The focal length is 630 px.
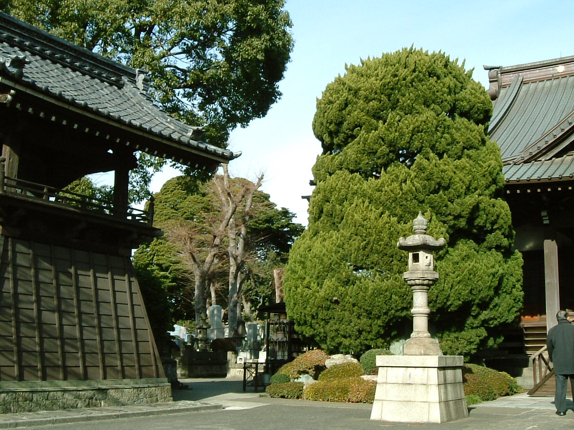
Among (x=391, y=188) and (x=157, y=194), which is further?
(x=157, y=194)

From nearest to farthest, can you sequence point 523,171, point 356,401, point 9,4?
1. point 356,401
2. point 523,171
3. point 9,4

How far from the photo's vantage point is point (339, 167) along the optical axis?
1599 cm

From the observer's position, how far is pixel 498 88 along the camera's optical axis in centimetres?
2453

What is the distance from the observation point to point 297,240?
53.1ft

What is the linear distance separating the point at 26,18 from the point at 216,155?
9.50 m

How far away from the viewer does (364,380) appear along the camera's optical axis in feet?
47.0

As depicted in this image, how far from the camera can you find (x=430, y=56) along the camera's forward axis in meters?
16.0

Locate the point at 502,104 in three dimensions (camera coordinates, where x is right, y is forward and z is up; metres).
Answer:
(7.95, 23.17, 4.09)

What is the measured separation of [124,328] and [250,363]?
8026 millimetres

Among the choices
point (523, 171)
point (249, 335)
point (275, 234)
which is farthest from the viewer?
point (275, 234)

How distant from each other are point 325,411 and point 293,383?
3.19 metres

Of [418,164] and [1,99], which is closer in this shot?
[1,99]

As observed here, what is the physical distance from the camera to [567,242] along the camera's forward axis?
18.4 m

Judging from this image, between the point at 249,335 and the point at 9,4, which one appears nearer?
the point at 9,4

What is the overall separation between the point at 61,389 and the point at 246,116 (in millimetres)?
12271

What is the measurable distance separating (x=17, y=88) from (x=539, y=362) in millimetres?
12753

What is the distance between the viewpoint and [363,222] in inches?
580

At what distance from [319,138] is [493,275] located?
5698mm

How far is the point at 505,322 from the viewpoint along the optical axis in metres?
15.3

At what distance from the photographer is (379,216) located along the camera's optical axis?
1477 cm

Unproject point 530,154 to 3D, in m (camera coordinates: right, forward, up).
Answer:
(6.66, 17.15, 1.66)

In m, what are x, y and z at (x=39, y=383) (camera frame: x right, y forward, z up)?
(-4.56, 11.56, -3.11)
